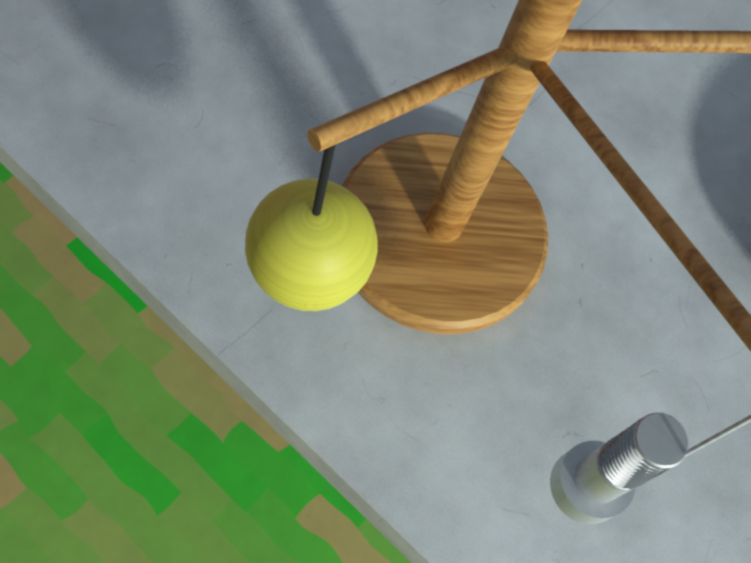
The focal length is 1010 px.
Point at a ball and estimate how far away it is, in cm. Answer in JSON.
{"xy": [310, 245], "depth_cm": 40.6}
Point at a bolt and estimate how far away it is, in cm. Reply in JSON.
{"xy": [616, 467], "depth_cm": 36.4}
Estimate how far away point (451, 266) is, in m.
0.529
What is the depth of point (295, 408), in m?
0.501
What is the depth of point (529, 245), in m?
0.540
